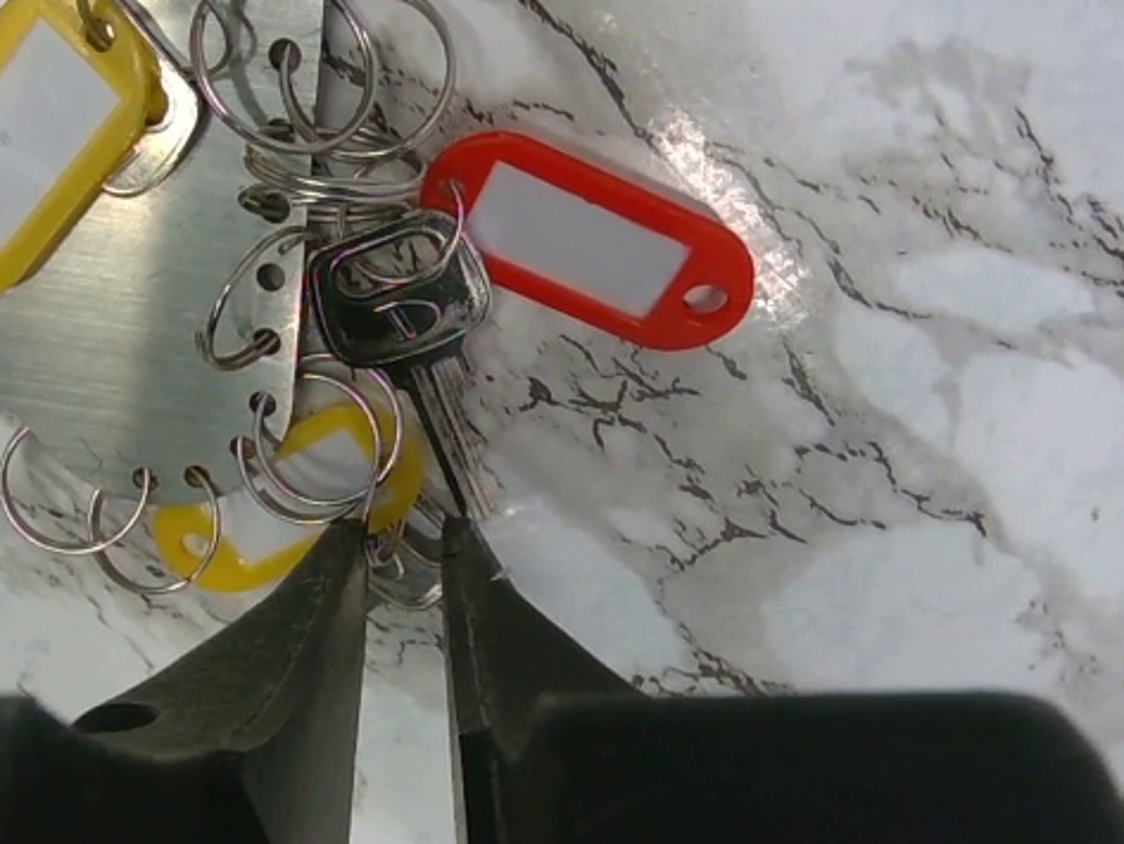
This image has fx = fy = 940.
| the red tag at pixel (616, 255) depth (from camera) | 133 mm |
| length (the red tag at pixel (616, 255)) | 49 mm |
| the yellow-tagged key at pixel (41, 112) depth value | 122 mm |
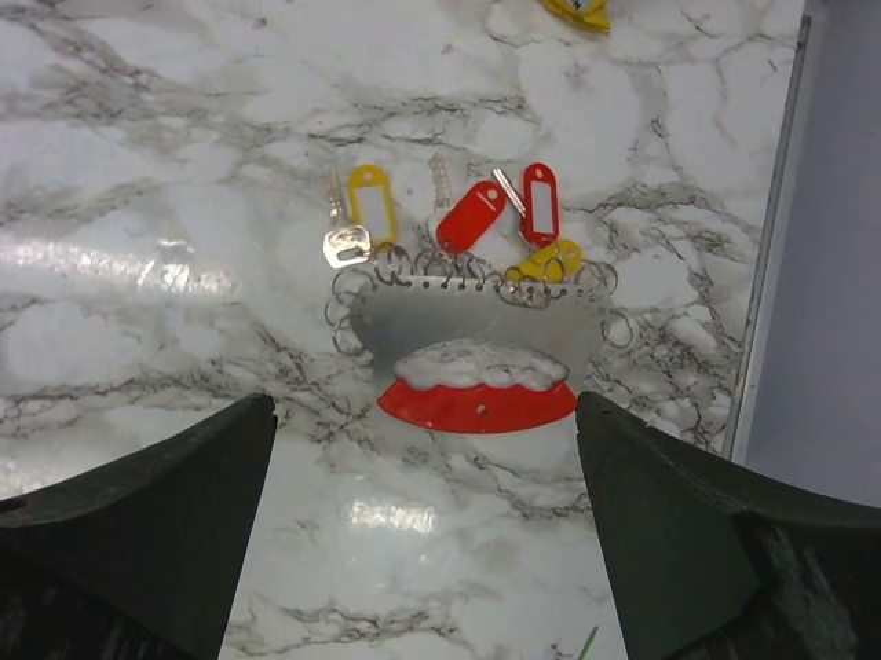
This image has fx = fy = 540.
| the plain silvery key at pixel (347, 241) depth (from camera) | 300 mm |
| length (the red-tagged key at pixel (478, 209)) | 49 mm |
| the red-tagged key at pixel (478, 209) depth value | 310 mm |
